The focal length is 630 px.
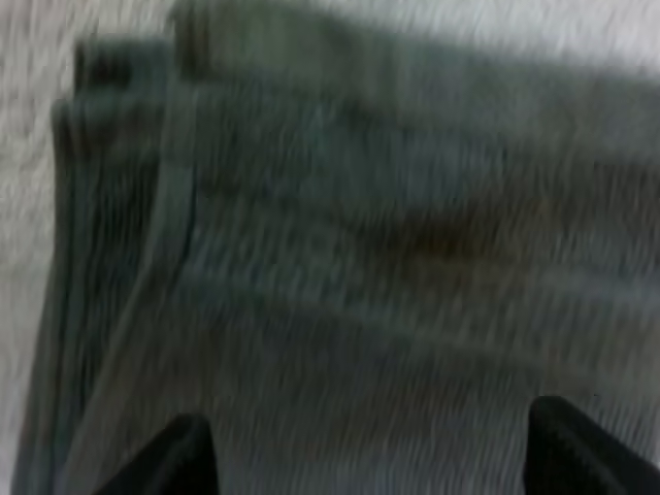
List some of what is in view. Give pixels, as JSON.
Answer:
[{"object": "white mat", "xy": [26, 155]}, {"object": "folded towel", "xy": [361, 237]}]

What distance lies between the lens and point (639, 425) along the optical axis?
155mm
